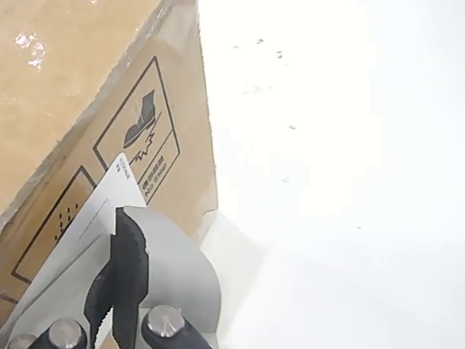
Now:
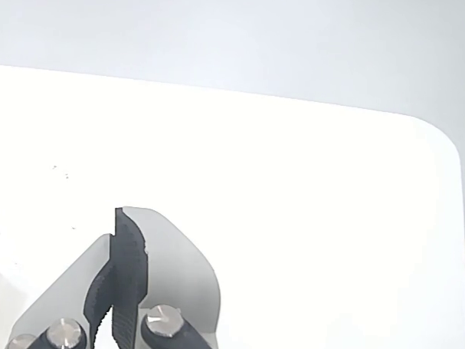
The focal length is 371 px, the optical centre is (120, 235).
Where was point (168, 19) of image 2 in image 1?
out of view
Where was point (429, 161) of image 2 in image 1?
out of view
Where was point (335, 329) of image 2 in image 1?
out of view
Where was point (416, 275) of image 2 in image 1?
out of view
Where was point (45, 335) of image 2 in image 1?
on the gripper
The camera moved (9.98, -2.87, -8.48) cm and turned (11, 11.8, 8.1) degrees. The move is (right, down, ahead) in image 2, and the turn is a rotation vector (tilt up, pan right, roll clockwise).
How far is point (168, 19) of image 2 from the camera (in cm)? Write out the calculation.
Match in image 1: out of view, so can't triangulate
Depth by eye ~ 152.0 cm
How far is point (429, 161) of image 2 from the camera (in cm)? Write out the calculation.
Match in image 1: out of view, so can't triangulate
Depth by eye ~ 32.4 cm
